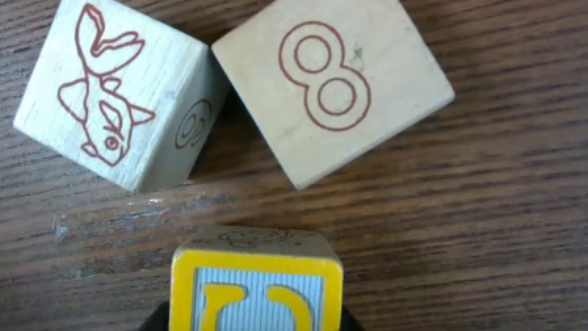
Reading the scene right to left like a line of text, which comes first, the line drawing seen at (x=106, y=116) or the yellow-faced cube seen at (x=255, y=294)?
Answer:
The yellow-faced cube.
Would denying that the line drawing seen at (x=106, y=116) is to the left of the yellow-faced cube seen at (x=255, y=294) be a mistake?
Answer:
Yes.
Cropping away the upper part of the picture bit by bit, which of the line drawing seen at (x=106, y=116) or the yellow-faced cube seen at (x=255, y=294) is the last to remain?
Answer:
The yellow-faced cube.
